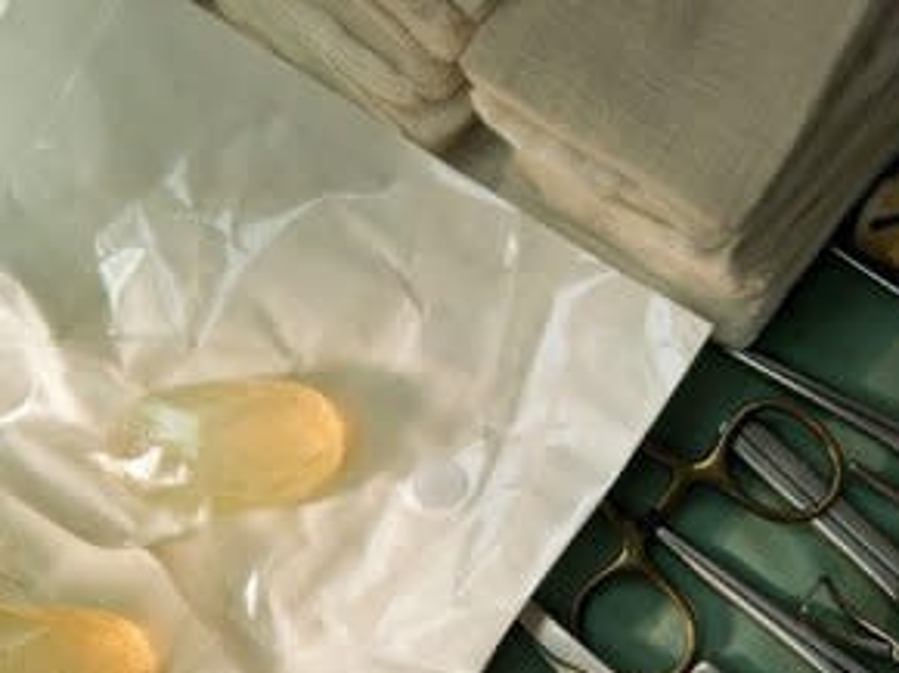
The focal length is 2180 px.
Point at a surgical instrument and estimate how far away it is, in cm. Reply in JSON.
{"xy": [677, 491], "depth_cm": 53.6}
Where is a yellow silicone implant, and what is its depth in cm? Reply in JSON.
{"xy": [35, 662], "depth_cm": 53.9}
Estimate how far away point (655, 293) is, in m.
0.54
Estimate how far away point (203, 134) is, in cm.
55.8
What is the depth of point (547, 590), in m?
0.55
